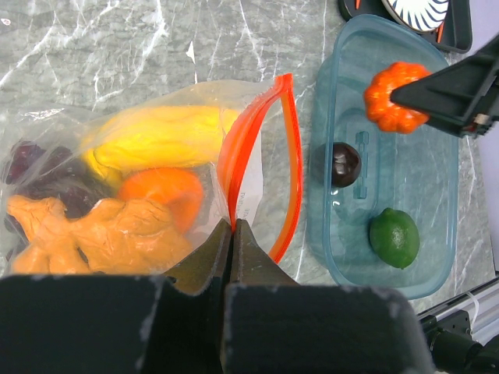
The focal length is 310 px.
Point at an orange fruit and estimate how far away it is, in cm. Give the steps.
Location: (160, 195)
Edges: (136, 173), (199, 209)
Apparent size = √((199 − 136)² + (209 − 173)²) = 73 px
Actual size ≈ 5.8 cm
Depth = focal length × actual size ÷ apparent size = 310 × 5.8 ÷ 73 = 24.6 cm
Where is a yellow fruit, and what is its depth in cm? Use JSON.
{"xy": [164, 136], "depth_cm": 23.2}
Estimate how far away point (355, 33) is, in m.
0.394
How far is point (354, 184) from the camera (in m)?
0.465
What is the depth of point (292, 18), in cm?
43.3
